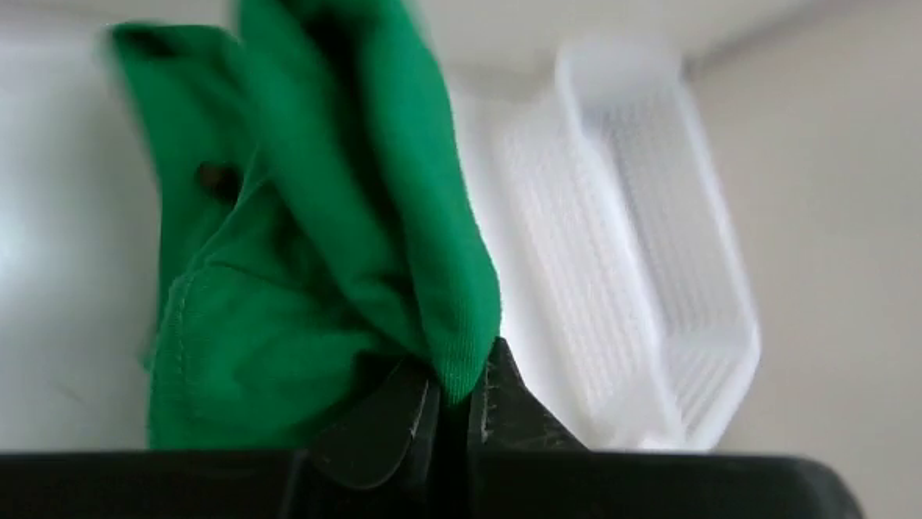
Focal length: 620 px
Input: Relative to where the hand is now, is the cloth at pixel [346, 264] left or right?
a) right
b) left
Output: b) left
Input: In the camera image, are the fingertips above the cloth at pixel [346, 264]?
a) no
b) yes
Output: a) no
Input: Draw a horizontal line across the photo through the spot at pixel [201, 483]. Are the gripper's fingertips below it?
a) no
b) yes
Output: a) no
